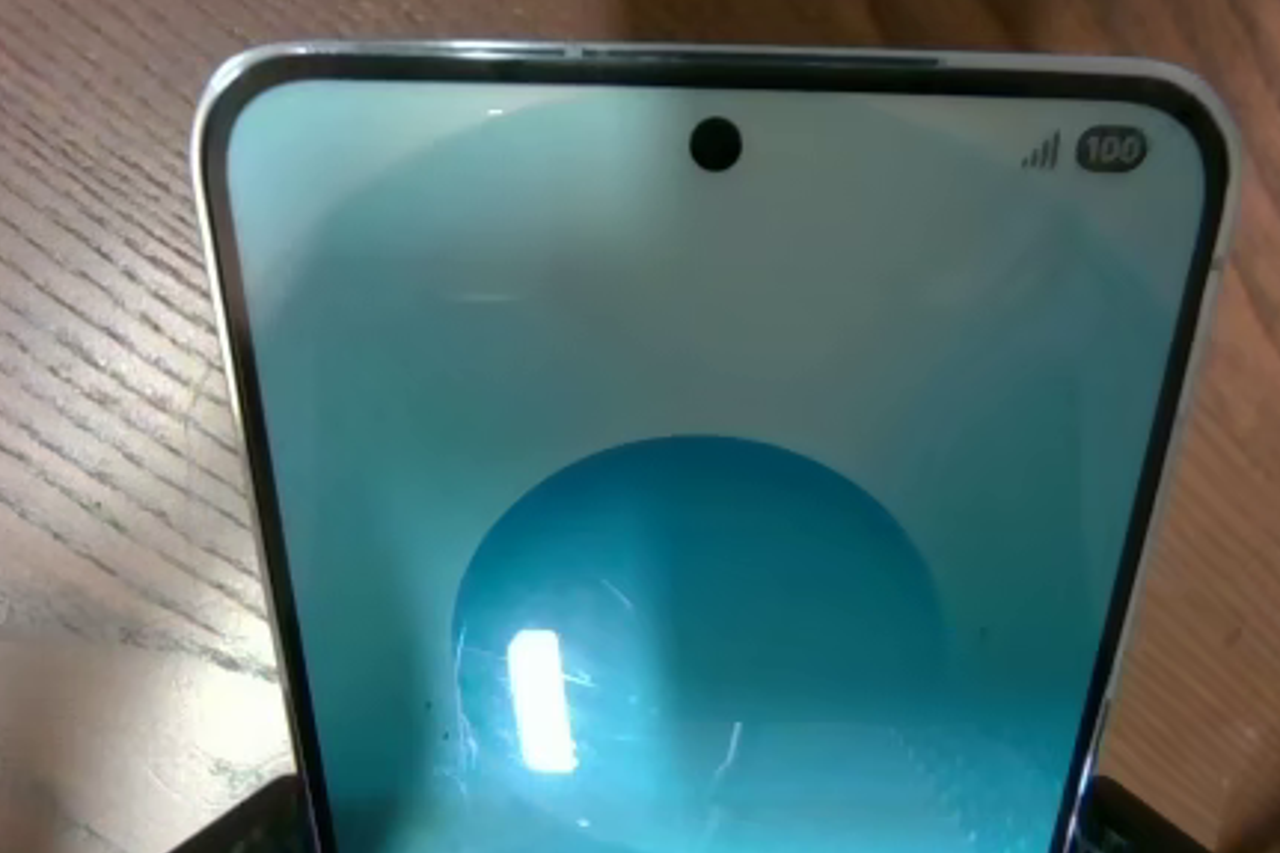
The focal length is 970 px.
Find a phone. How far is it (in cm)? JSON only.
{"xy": [714, 322], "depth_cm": 7.0}
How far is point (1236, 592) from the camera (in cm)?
25.3
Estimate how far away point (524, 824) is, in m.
0.088
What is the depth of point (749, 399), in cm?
7.2
